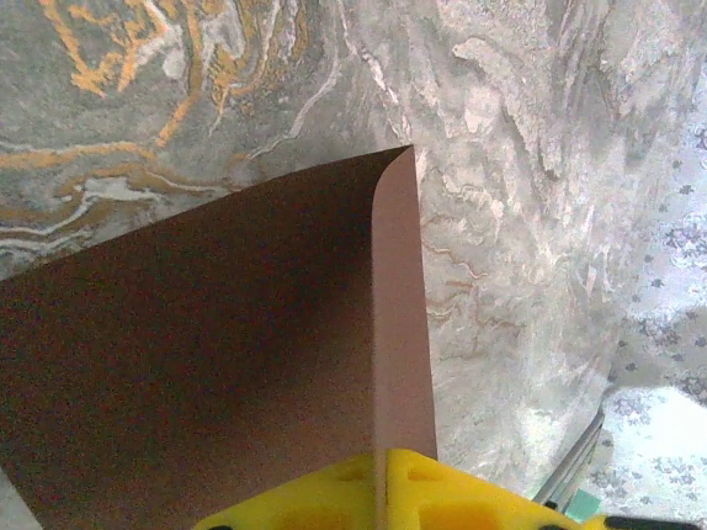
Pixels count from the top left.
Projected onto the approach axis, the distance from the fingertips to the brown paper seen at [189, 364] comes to 1.0 cm.
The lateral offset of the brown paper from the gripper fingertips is 3.8 cm to the left.
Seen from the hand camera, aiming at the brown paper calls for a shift up.
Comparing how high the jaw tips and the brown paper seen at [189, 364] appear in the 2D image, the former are lower.
